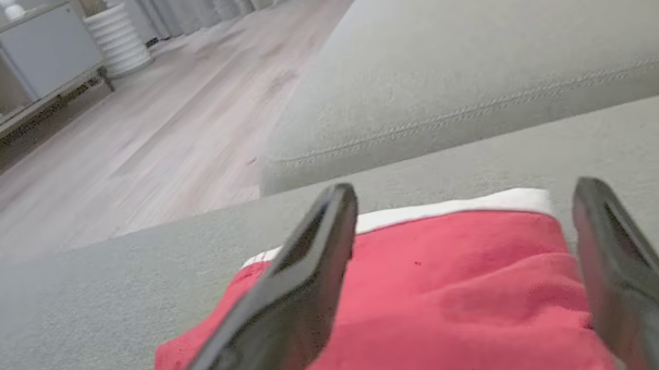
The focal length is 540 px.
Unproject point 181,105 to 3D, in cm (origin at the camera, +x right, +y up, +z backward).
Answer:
(-58.3, 32.8, -236.4)

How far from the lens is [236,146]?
171.3 centimetres

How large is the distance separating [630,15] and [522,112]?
0.171 m

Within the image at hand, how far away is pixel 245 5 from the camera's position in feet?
12.526

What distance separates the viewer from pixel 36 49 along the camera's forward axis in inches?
106.39

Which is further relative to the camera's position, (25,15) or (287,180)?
(25,15)

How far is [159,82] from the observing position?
2.900 m

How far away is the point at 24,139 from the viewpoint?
290.3 centimetres

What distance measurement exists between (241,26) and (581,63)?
316.1 cm

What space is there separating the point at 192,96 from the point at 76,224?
899 mm

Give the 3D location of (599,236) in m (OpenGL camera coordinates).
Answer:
(0.045, -0.009, -0.085)

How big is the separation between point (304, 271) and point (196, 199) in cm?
143.5

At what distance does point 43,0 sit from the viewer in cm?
324.3

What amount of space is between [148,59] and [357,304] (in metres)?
3.448

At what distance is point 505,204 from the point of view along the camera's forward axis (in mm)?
233

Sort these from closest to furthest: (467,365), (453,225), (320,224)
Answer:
1. (320,224)
2. (467,365)
3. (453,225)

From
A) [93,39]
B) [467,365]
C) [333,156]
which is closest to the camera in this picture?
[467,365]

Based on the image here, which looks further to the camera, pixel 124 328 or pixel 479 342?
pixel 124 328

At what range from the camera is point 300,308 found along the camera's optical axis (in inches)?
3.34

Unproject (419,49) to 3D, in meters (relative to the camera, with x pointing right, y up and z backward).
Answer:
(0.108, 0.164, -0.640)

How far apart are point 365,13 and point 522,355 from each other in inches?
32.86

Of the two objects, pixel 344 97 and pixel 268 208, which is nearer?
pixel 268 208

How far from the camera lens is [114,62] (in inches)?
128.58
